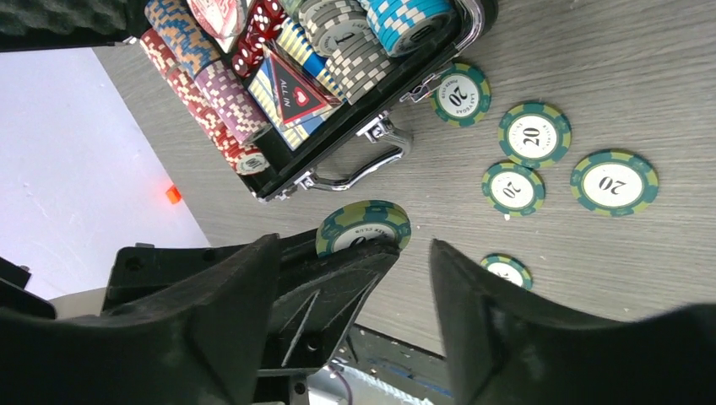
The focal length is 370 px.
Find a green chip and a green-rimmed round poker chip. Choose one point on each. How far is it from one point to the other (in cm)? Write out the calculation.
Green chip: pixel (615, 179), depth ≈ 19.4 cm
Green-rimmed round poker chip: pixel (371, 218), depth ≈ 14.0 cm
Offset in the image plane ≈ 13.3 cm
Depth offset = 19.4 - 14.0 = 5.4 cm
Total distance = √(offset in the image plane² + depth offset²) = √(13.3² + 5.4²) = 14.4 cm
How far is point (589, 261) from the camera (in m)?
0.232
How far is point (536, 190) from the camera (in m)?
0.225
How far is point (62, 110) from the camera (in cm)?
57.2
